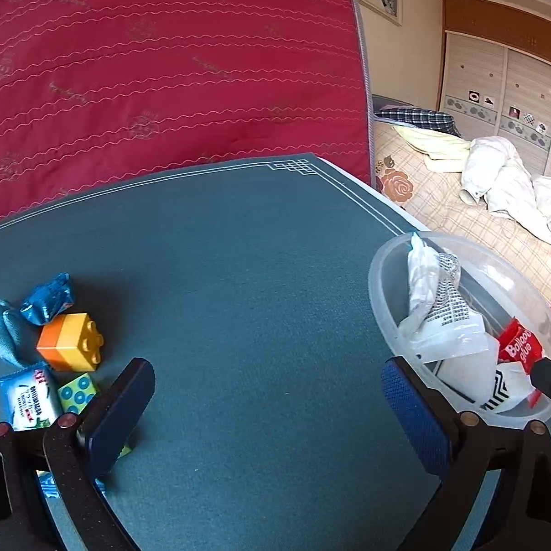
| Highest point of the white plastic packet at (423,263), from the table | 0.045 metres |
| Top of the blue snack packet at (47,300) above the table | 0.054 metres |
